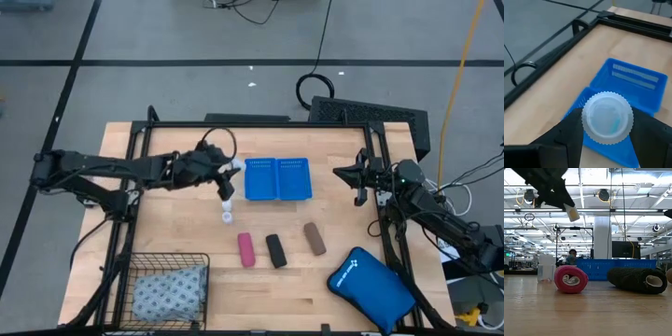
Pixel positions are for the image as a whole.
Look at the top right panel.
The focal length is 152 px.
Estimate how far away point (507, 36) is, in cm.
220.3
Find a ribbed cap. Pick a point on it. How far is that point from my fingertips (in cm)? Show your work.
Where the fingertips would meet: at (605, 112), depth ~ 11.0 cm
Ribbed cap: at (607, 116), depth ~ 9.1 cm
Ahead = object depth - fingertip depth = 9.1 - 11.0 = -1.9 cm
Right of the fingertips ~ -0.1 cm
Down from the fingertips ~ 0.0 cm
Distance = sqrt(ahead**2 + right**2 + down**2) = sqrt((-1.9)**2 + (-0.1)**2 + 0.0**2) = 1.9 cm
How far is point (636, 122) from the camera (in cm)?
8.7
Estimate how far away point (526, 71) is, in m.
1.621
